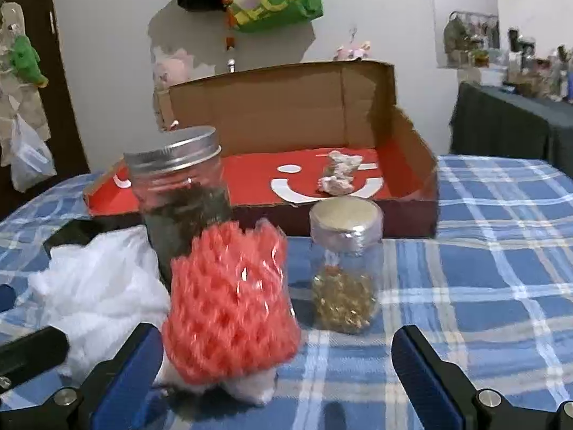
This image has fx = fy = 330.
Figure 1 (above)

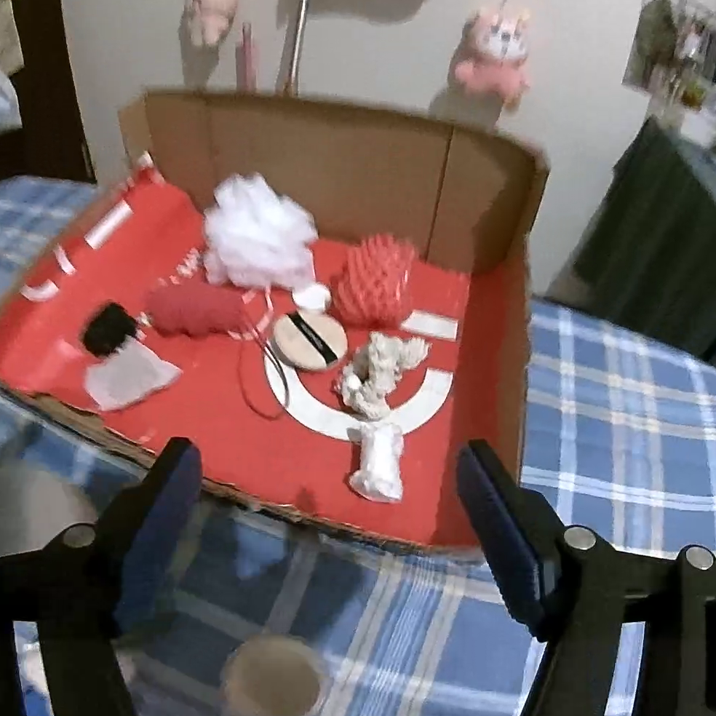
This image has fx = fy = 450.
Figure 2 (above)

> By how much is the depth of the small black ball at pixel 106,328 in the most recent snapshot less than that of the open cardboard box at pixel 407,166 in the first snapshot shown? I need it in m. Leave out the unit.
0.051
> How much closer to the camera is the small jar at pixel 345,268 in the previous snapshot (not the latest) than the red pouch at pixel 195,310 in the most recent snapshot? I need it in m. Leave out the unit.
0.143
